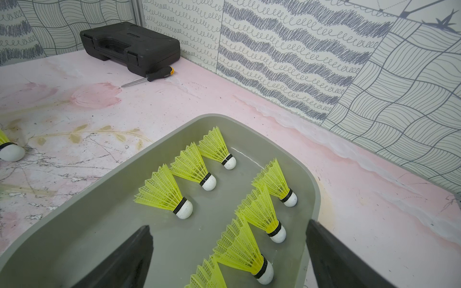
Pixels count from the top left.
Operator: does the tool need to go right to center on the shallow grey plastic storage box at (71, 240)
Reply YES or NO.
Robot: NO
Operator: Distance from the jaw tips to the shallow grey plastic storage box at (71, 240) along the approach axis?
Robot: 6 cm
